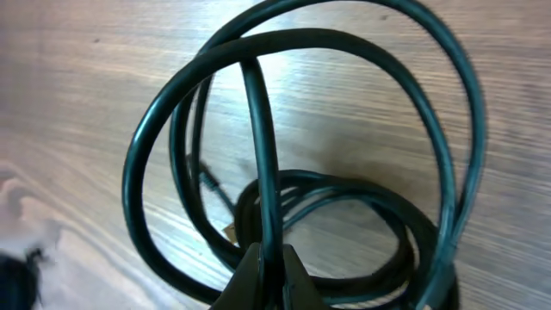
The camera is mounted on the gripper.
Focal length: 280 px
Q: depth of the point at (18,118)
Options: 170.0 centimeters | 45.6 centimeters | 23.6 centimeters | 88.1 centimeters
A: 45.6 centimeters
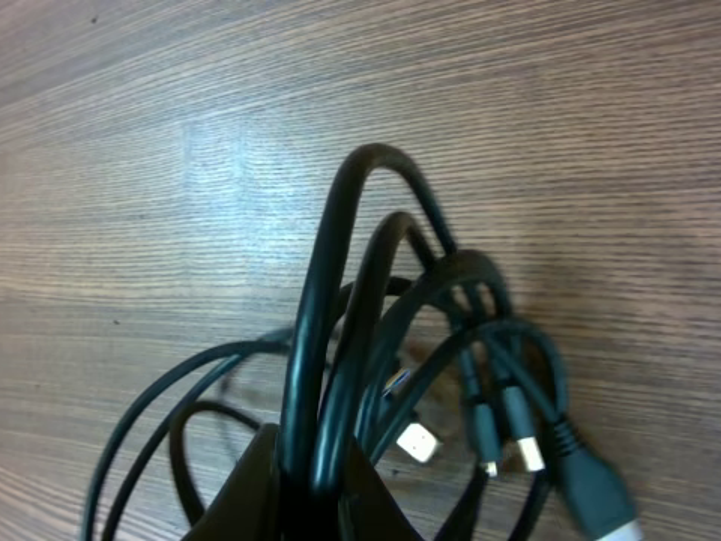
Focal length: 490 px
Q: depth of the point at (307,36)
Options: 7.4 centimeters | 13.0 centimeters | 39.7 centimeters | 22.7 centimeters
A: 22.7 centimeters
